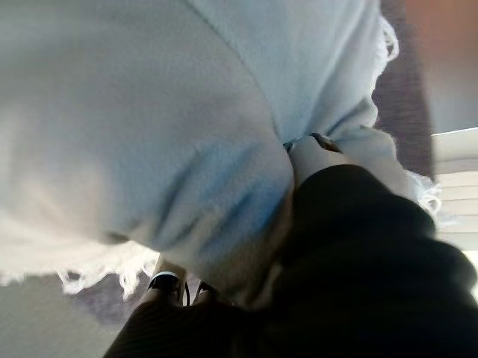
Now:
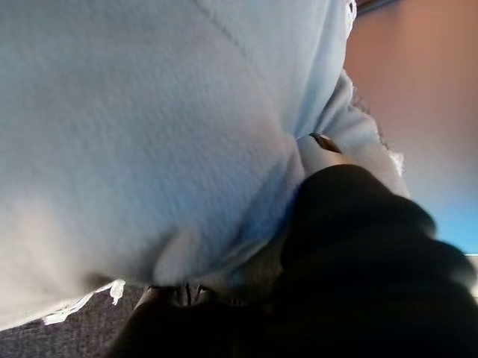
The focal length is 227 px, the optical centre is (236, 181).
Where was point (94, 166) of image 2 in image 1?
out of view
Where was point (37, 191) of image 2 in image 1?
out of view
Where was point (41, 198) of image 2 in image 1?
out of view
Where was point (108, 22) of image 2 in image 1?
out of view
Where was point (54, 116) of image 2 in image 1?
out of view
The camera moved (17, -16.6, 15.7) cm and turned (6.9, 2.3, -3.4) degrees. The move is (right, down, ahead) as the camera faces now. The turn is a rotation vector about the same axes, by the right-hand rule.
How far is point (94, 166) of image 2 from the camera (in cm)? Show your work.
In image 1: out of view, so can't triangulate
Depth by eye ≈ 5.4 cm
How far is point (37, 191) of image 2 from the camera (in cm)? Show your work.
In image 1: out of view, so can't triangulate
Depth by eye ≈ 5.4 cm
